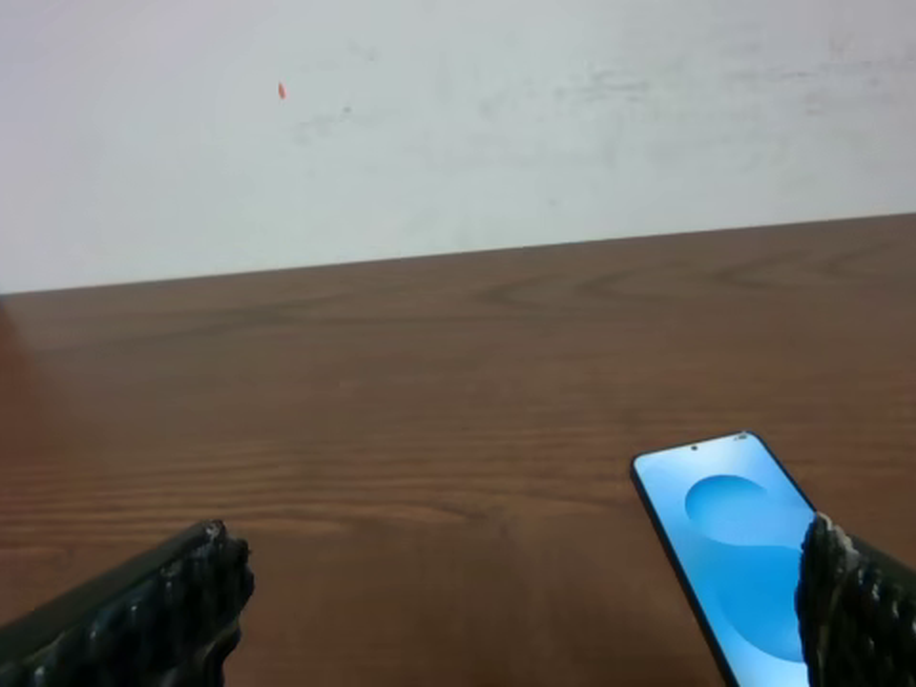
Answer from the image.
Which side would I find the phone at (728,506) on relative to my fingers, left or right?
Confirmed: right.

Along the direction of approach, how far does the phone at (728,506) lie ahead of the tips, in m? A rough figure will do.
Something like 0.17 meters.

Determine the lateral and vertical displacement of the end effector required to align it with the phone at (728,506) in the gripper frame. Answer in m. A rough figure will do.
It's 0.10 meters to the right and 0.13 meters down in the gripper's frame.

